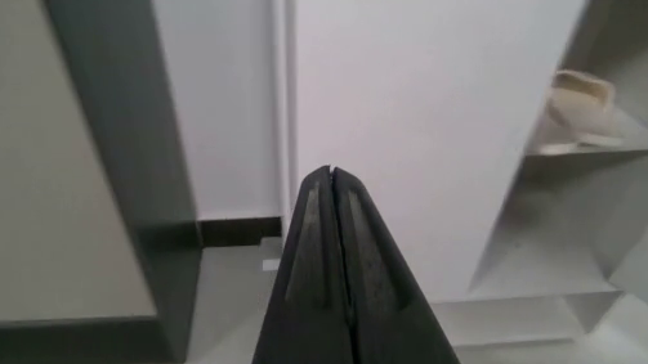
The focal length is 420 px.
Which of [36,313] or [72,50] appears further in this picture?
[36,313]

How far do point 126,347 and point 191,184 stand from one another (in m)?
0.263

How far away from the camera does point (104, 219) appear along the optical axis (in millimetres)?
396

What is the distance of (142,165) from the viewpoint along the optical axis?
44.4 cm

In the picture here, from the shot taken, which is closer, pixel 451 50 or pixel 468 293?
pixel 451 50

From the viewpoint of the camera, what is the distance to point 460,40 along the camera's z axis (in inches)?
13.14

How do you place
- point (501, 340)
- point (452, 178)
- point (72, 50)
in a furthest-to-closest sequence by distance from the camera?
point (501, 340) > point (452, 178) > point (72, 50)

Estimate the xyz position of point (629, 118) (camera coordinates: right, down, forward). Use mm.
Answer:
(376, -77, 541)

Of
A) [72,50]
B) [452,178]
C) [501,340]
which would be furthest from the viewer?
[501,340]

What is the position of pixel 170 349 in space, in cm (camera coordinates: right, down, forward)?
(-20.7, 22.6, 54.0)

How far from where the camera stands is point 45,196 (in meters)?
0.370

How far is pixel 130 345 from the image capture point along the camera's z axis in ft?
1.821

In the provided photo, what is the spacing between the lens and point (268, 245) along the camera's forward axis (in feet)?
2.510

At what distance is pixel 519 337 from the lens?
0.626 metres

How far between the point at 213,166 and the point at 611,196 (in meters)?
0.565

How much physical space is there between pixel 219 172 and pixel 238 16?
0.816ft

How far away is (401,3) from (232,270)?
0.547m

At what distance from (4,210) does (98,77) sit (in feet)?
0.538

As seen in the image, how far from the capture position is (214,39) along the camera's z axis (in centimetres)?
53.6

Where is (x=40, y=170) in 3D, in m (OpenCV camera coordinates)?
(-0.251, -0.010, 0.353)

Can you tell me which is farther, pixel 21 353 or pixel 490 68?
pixel 21 353

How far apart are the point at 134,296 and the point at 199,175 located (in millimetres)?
244

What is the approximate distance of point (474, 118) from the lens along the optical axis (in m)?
0.381
